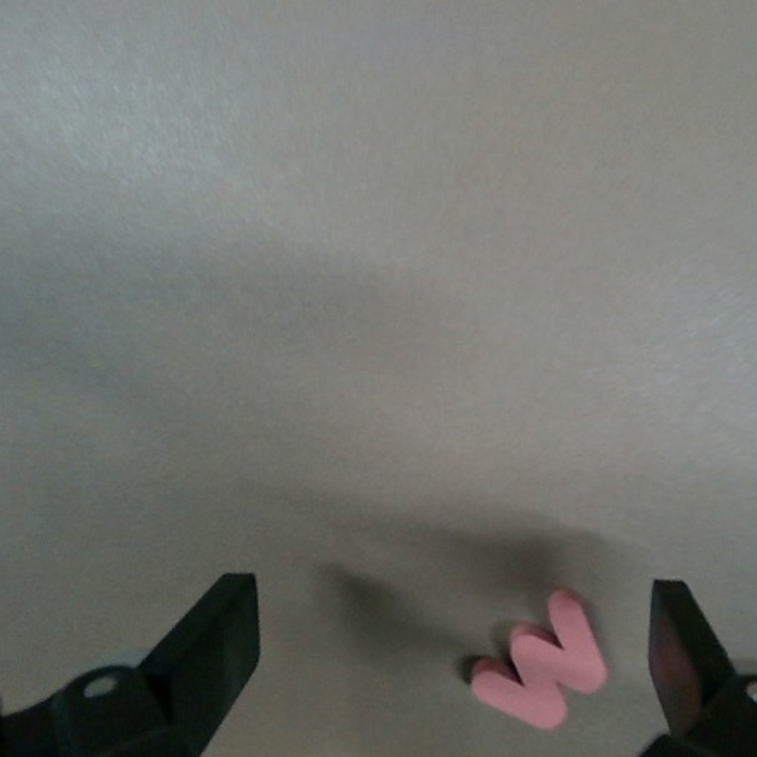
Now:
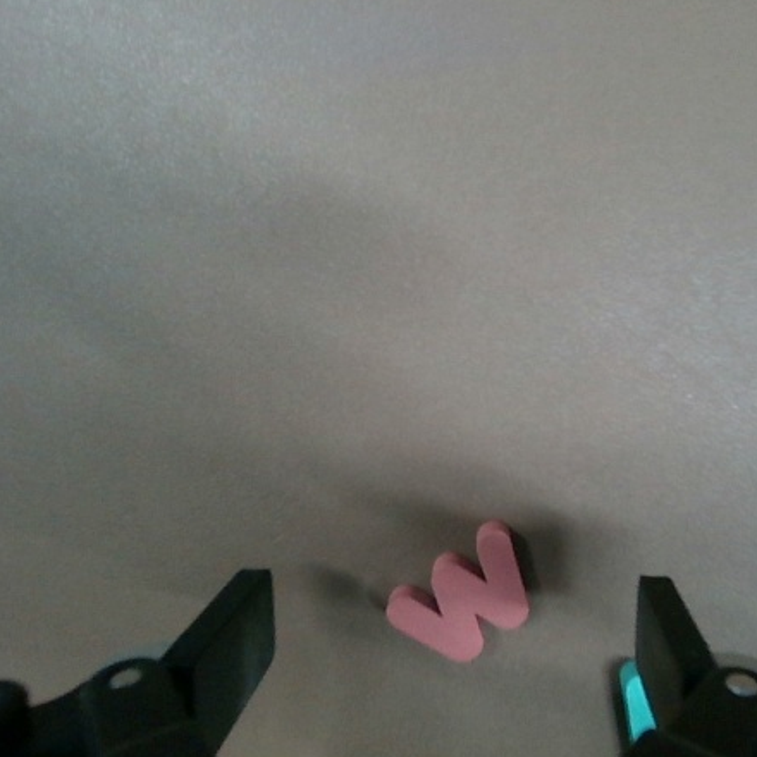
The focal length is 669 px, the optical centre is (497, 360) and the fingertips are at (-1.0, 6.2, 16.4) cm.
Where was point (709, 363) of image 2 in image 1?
[746, 416]
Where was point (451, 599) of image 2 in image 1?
[532, 670]
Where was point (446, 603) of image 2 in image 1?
[527, 674]
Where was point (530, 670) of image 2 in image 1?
[614, 732]
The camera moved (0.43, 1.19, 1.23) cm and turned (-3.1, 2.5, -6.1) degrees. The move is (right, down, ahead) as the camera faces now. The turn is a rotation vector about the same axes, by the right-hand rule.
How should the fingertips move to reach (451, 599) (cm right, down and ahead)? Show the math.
Same point in image 1: (532, 670)
Lens distortion: small, but the parallax is too slight for a reliable depth
Depth ≈ 16.7 cm
Right of the camera = (x − centre x) × depth ÷ focal length = (451 − 497) × 16.7 ÷ 669 = -1.1 cm
Down from the camera = (y − centre y) × depth ÷ focal length = (599 − 360) × 16.7 ÷ 669 = 6.0 cm
Offset = (right, down, depth) − fingertips = (-1.1, 6.0, 16.7) − (-1.0, 6.2, 16.4) = (-0.1, -0.2, 0.3) cm
Between the fingers? yes
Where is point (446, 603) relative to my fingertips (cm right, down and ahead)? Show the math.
Same point in image 1: (527, 674)
Lens distortion: small
With the camera's turn undone = (527, 674) rotated by (3.1, -2.5, 6.1) degrees = (467, 631)
Parallax in y = 631 − 603 = 28 px
Pixels from centre = 631 − 360 = 271 px
Depth = (focal length × move down − pixels from centre × move ahead) ÷ parallax = (669 × 1.19 − 271 × 1.23) ÷ 28 = (796.11 − 333.33) ÷ 28 = 462.78 ÷ 28 = 16.5 cm
Right of the camera = (x − centre x) × depth ÷ focal length = (446 − 497) × 16.5 ÷ 669 = -1.3 cm
Down from the camera = (y − centre y) × depth ÷ focal length = (603 − 360) × 16.5 ÷ 669 = 6.0 cm
Offset = (right, down, depth) − fingertips = (-1.3, 6.0, 16.5) − (-1.0, 6.2, 16.4) = (-0.3, -0.2, 0.1) cm
Between the fingers? yes
